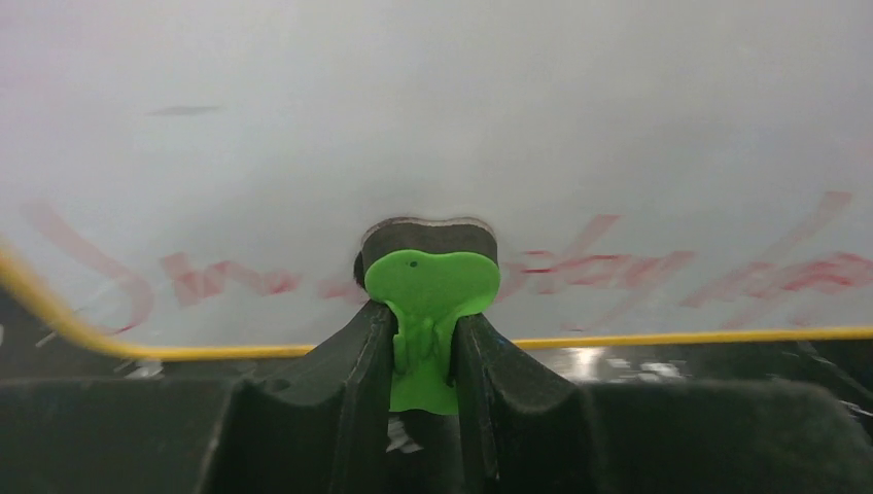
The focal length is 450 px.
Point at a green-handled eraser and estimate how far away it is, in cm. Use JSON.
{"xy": [428, 259], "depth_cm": 12.8}
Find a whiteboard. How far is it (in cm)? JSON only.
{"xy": [643, 131], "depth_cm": 12.0}
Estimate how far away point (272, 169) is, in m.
0.12
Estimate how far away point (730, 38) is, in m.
0.10
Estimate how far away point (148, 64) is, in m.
0.10
